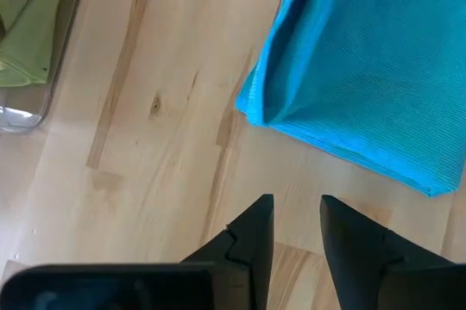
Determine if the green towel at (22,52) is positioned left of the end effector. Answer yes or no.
Yes
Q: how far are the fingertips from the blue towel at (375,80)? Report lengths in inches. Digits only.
5.7
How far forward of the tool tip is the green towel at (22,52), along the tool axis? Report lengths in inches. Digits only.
5.5
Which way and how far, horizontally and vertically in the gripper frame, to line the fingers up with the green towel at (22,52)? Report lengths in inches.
left: 8.3, up: 2.3
